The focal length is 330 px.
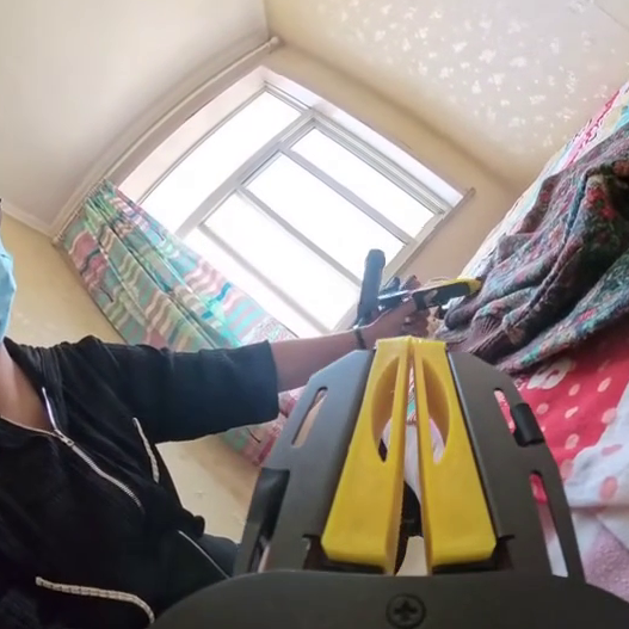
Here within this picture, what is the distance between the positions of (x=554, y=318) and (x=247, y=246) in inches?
93.54

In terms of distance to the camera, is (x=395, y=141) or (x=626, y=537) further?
(x=395, y=141)

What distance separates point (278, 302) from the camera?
2303 mm

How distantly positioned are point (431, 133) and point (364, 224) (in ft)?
2.939

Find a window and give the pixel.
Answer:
(285, 211)

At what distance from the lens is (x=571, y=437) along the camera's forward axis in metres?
0.122

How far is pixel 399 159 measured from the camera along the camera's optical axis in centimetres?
235.3

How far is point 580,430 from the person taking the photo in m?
0.118

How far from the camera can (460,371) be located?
92 mm

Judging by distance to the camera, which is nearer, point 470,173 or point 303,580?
point 303,580

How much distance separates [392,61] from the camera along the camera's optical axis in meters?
1.991

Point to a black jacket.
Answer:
(35, 438)

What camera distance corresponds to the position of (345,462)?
7.3cm

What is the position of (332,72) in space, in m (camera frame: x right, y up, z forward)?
(0.029, 2.035, 2.467)

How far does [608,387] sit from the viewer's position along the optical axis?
0.118m

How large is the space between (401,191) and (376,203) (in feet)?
0.741

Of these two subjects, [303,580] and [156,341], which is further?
[156,341]

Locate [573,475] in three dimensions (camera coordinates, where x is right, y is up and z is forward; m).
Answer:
(0.105, -0.067, 0.099)

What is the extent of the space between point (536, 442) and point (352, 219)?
2458 millimetres
